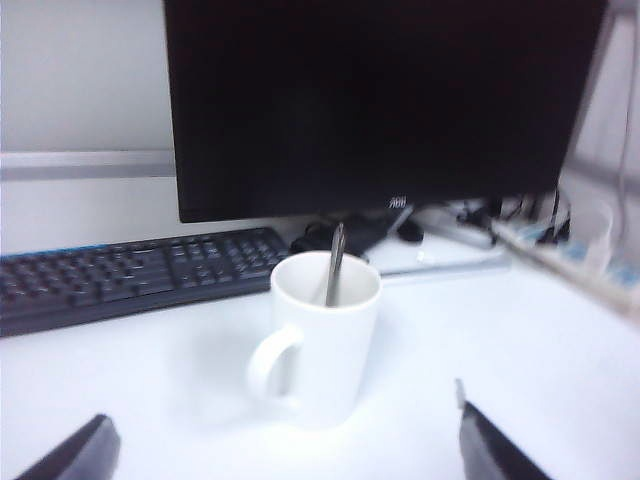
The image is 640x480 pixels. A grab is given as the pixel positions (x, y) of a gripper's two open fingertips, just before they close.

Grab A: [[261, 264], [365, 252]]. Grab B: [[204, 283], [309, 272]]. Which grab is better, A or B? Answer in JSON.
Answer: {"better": "A", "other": "slips"}

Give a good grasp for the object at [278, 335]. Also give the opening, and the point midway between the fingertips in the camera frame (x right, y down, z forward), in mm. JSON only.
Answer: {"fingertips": [[263, 262], [373, 257]], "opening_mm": 90, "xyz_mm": [-6, 15, 355]}

